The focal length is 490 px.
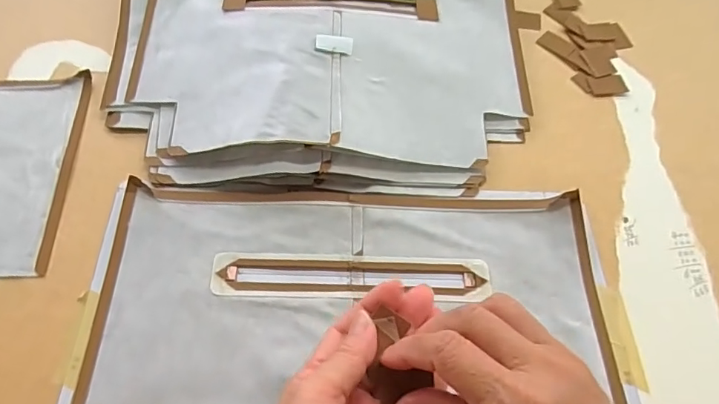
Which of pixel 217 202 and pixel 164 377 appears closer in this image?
pixel 164 377

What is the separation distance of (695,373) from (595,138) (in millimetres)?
188

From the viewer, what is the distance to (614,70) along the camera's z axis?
1.533 ft

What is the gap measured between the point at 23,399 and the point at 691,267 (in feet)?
1.55

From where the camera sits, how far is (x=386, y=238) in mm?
375

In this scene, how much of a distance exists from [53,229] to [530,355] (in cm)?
33.9

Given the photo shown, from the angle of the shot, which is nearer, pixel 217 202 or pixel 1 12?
pixel 217 202

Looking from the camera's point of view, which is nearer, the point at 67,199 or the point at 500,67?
the point at 67,199

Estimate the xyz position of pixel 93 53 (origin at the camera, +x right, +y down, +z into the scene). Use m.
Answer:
(-0.249, -0.140, 0.437)

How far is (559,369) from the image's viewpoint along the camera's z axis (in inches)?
9.10

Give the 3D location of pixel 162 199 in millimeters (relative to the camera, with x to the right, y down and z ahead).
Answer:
(-155, -2, 374)

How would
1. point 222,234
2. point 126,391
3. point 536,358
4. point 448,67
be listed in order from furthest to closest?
point 448,67 > point 222,234 > point 126,391 > point 536,358

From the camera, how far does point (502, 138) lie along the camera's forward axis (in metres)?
0.42

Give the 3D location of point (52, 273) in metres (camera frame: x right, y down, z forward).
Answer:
(-0.226, 0.053, 0.345)

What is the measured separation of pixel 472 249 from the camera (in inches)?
14.82

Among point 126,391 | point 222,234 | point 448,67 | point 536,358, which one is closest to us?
point 536,358

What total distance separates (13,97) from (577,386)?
0.47 meters

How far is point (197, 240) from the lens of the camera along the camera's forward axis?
36.1 centimetres

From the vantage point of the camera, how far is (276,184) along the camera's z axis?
384 millimetres

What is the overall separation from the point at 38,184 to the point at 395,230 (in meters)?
0.28

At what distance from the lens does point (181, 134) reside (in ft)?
1.28

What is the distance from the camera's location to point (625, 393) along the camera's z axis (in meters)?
0.34

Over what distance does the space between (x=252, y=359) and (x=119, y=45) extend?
0.31m
